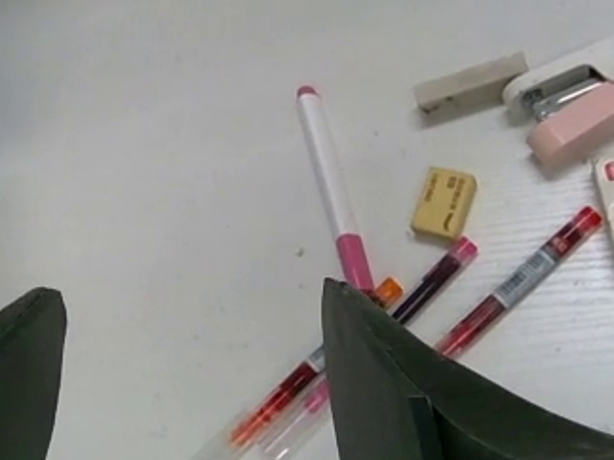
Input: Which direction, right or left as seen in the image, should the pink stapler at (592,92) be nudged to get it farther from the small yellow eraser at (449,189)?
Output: right
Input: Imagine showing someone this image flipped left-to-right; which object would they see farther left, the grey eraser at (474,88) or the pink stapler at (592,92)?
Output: the pink stapler
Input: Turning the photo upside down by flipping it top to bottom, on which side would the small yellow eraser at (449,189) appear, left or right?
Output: right
